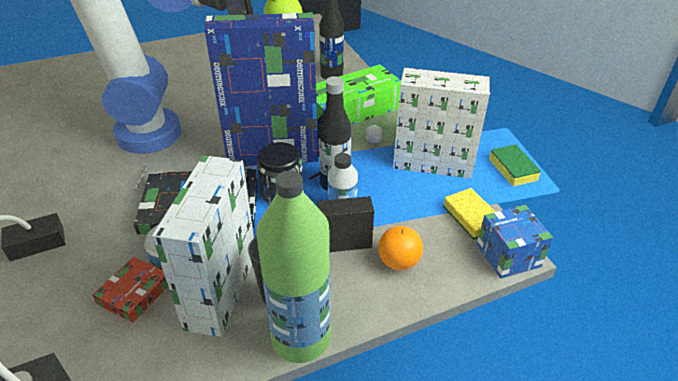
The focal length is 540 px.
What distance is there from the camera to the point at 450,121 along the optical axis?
100.2 cm

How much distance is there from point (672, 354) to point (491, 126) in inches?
52.98

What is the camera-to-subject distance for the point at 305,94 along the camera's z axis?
1009 millimetres

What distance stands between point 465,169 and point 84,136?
81.8cm

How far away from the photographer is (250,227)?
87.9 cm

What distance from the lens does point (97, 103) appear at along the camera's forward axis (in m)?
1.283

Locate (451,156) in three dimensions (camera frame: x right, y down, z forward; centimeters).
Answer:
(22.2, -6.7, 105.4)

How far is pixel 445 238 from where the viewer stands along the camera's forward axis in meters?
0.960

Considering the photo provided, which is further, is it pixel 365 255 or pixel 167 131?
pixel 167 131

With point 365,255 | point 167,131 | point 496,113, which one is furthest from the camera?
point 496,113

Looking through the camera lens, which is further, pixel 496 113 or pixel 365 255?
pixel 496 113

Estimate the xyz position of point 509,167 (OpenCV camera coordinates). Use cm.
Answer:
(34.1, -4.6, 106.5)

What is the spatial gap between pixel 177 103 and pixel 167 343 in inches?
25.91

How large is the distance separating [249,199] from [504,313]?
4.061ft

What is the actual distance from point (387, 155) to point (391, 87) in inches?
7.09

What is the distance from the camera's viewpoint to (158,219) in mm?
960

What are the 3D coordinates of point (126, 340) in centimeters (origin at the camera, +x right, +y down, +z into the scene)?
(-31.3, 22.1, 80.9)

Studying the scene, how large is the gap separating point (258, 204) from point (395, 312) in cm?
34.3

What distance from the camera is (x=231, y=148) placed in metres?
1.075

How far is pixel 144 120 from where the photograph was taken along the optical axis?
3.591 feet

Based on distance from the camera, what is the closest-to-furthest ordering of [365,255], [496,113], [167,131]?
1. [365,255]
2. [167,131]
3. [496,113]

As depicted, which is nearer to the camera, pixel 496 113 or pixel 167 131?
pixel 167 131

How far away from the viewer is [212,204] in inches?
28.49
